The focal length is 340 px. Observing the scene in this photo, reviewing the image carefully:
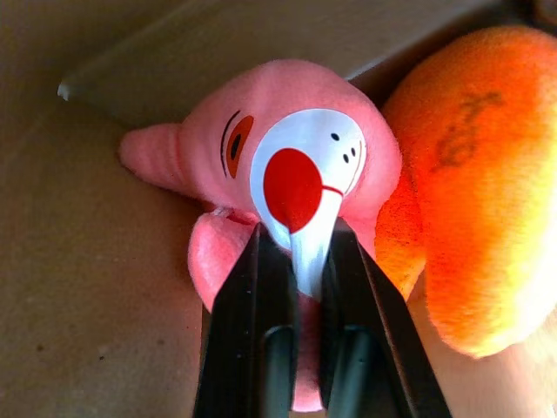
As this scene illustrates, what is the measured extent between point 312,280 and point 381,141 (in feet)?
0.15

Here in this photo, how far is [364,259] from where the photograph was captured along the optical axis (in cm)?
7.1

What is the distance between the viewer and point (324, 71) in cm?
9.6

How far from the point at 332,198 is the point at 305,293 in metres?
0.02

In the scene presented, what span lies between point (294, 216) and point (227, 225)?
0.127 feet

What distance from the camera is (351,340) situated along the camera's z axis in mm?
61

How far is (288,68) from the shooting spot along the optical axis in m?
0.10

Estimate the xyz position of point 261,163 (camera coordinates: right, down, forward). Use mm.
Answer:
(-3, -11, 83)

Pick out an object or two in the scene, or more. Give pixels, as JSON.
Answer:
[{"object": "orange plush toy", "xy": [469, 192]}]

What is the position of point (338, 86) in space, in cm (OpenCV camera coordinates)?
(1.8, -3.3, 9.3)

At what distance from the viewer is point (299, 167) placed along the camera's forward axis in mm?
75

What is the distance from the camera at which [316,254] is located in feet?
0.23

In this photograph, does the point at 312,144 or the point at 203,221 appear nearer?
the point at 312,144

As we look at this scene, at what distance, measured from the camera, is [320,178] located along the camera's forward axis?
2.82 inches

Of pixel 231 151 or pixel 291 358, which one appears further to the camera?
pixel 231 151

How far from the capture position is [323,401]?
7.3 centimetres

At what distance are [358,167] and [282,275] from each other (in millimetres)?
33
